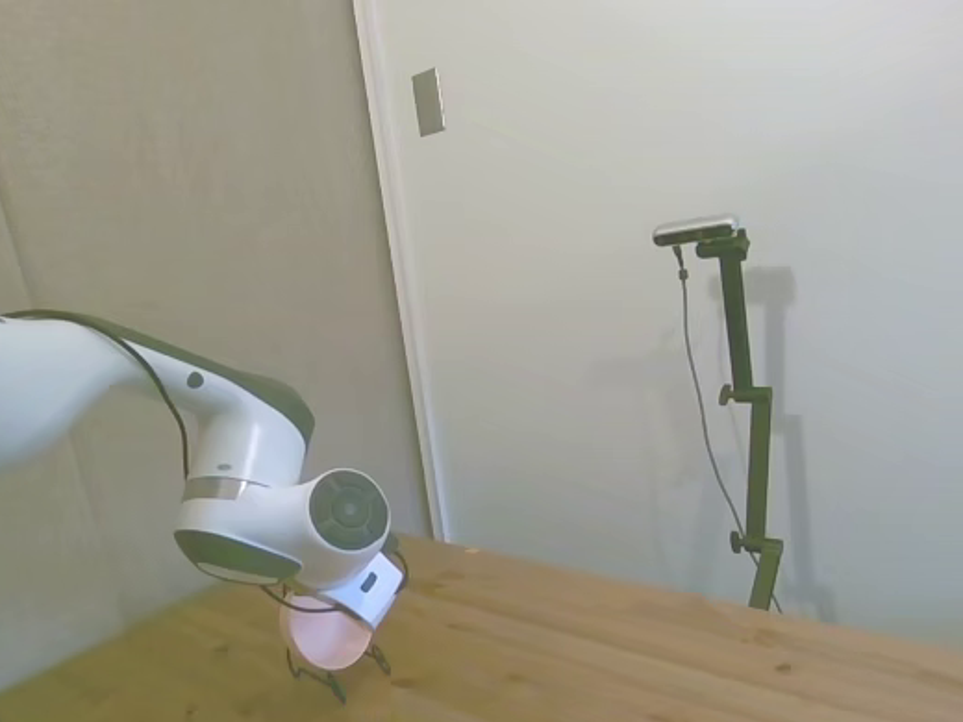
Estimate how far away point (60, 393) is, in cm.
48.2
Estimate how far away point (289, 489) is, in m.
0.60
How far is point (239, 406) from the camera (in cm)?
62.9
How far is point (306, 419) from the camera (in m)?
0.67
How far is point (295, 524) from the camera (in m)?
0.59
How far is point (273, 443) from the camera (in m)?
0.63
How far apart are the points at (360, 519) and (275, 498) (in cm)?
7.2
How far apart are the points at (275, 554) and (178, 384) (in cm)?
16.0
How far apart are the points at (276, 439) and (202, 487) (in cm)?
7.4
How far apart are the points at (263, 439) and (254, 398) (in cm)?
3.8
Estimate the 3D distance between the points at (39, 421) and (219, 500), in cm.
16.1
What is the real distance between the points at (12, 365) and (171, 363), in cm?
13.3
